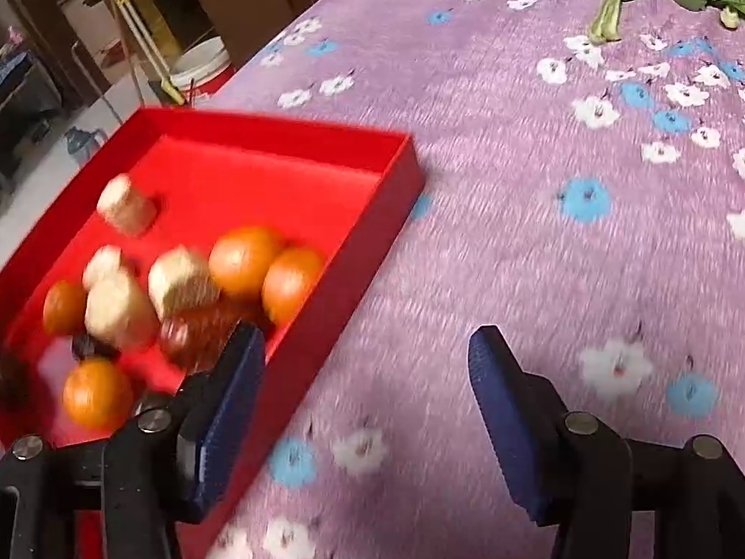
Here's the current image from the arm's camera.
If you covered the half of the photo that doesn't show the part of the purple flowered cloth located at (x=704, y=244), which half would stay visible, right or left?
right
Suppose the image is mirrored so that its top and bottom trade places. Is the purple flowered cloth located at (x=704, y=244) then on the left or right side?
right
